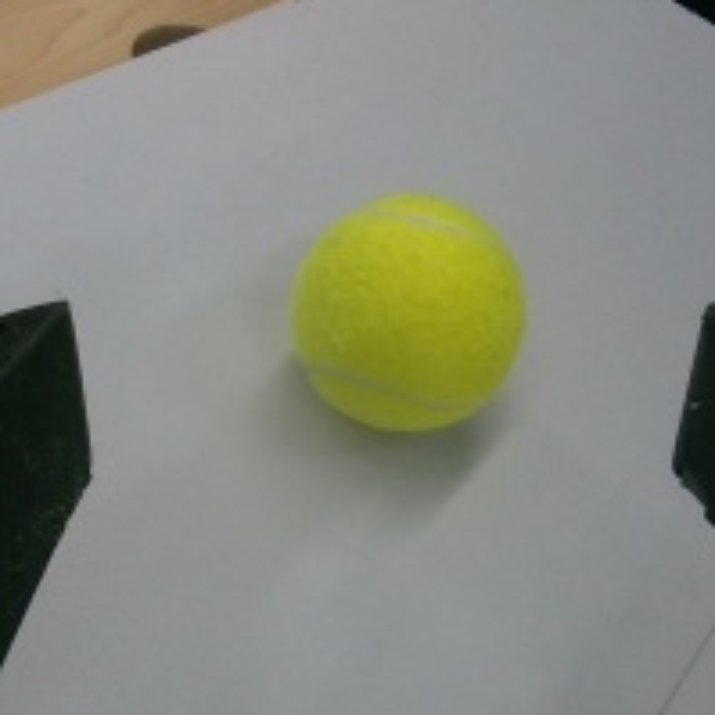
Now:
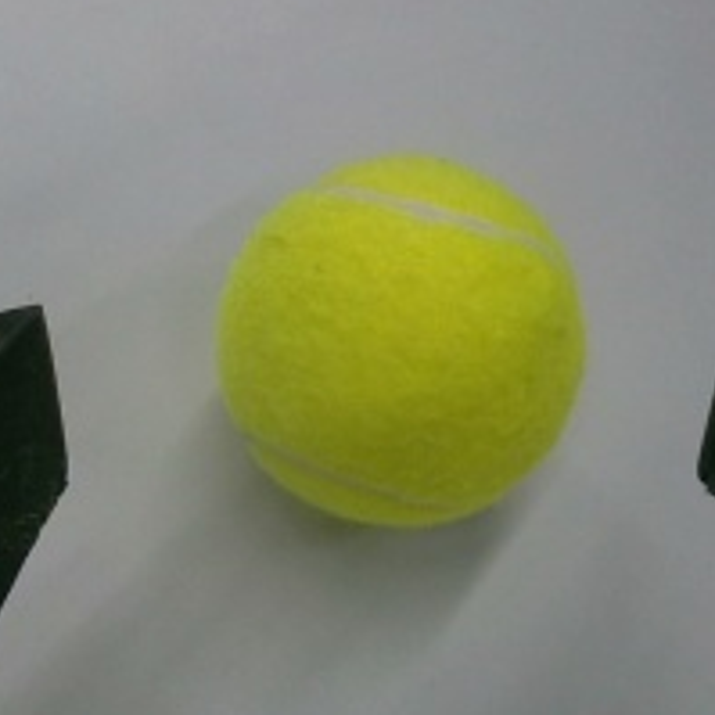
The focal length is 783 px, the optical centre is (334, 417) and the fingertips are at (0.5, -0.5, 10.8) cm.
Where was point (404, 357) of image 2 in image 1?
[410, 301]
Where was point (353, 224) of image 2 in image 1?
[380, 228]
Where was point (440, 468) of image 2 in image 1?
[433, 372]
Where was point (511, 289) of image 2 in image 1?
[474, 264]
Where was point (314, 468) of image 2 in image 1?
[354, 378]
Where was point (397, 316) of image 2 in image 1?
[407, 278]
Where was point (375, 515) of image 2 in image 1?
[393, 413]
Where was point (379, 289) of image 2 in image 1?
[396, 263]
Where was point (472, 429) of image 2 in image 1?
[452, 346]
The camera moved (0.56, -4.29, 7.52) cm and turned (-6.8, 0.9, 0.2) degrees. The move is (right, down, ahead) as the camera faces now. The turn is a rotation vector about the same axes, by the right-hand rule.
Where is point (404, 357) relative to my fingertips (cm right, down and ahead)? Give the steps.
In image 1: (410, 301)
Lens distortion: small
With the camera's turn undone = (410, 301) rotated by (6.8, -0.9, -0.2) degrees = (399, 204)
Shift in y = 204 − 357 = -153 px
Pixels from centre = 204 − 417 = -213 px
Depth = (focal length × move down − pixels from centre × move ahead) ÷ shift = (783 × (-4.29) − (-213) × 7.52) ÷ (-153) = (-3359.07 − (-1601.76)) ÷ (-153) = -1757.31 ÷ (-153) = 11.5 cm
Right of the camera = (x − centre x) × depth ÷ focal length = (404 − 334) × 11.5 ÷ 783 = 1.0 cm
Down from the camera = (y − centre y) × depth ÷ focal length = (357 − 417) × 11.5 ÷ 783 = -0.9 cm
From the fingertips = (right, down, depth) − fingertips = (1.0, -0.9, 11.5) − (0.5, -0.5, 10.8) = (0.5, -0.4, 0.7) cm
Between the fingers? maybe
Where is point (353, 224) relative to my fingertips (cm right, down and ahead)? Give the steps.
In image 1: (380, 228)
Lens distortion: small
With the camera's turn undone = (380, 228) rotated by (6.8, -0.9, -0.2) degrees = (368, 126)
Shift in y = 126 − 224 = -98 px
Pixels from centre = 126 − 417 = -291 px
Depth = (focal length × move down − pixels from centre × move ahead) ÷ shift = (783 × (-4.29) − (-291) × 7.52) ÷ (-98) = (-3359.07 − (-2188.32)) ÷ (-98) = -1170.75 ÷ (-98) = 11.9 cm
Right of the camera = (x − centre x) × depth ÷ focal length = (353 − 334) × 11.9 ÷ 783 = 0.3 cm
Down from the camera = (y − centre y) × depth ÷ focal length = (224 − 417) × 11.9 ÷ 783 = -2.9 cm
From the fingertips = (right, down, depth) − fingertips = (0.3, -2.9, 11.9) − (0.5, -0.5, 10.8) = (-0.2, -2.4, 1.1) cm
Between the fingers? no
